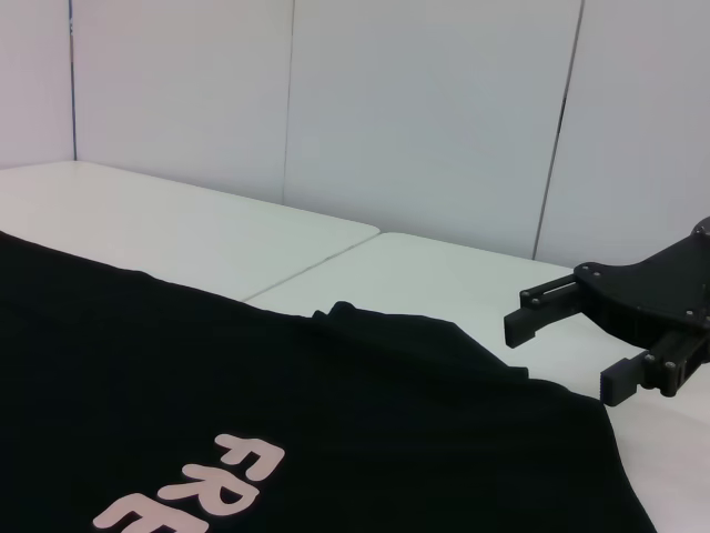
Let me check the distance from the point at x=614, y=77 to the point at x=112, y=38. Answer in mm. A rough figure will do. 704 millimetres
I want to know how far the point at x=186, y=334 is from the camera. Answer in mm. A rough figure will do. 542 millimetres
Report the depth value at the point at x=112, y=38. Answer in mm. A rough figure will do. 1010 millimetres
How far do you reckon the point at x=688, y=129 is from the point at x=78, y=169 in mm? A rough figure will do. 848 millimetres
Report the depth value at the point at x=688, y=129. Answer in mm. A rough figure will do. 727 millimetres
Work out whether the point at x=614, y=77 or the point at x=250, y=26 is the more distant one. The point at x=250, y=26
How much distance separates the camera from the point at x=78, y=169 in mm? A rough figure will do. 1058 millimetres
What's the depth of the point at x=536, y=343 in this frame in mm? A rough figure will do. 595 millimetres
